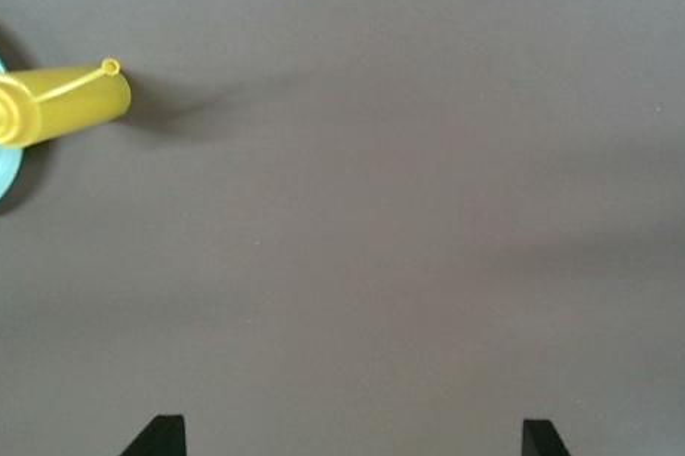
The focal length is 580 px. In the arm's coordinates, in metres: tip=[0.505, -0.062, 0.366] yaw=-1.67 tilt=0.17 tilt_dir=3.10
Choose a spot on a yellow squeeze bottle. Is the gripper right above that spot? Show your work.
Yellow squeeze bottle: pixel (25, 108)
Going straight down, the gripper lands at: (376, 174)
Offset right in the image ≈ -0.212 m
Offset up in the image ≈ 0.074 m
Image right, in the arm's axes = (cos(yaw), sin(yaw)) = (cos(-1.67), sin(-1.67)) = (-0.099, -0.995)
Image up, in the arm's axes = (-sin(yaw), cos(yaw)) = (0.995, -0.099)
Move = offset right * image right + offset up * image up = -0.212 * (-0.099, -0.995) + 0.074 * (0.995, -0.099) = (0.095, 0.204) m
Target = tip + move = (0.505, -0.062) + (0.095, 0.204) = (0.600, 0.142) m
Length of the move = sqrt(0.095^2 + 0.204^2) = 0.225 m
Lined up (within 0.02 m)? 0.225 >= 0.02, so no
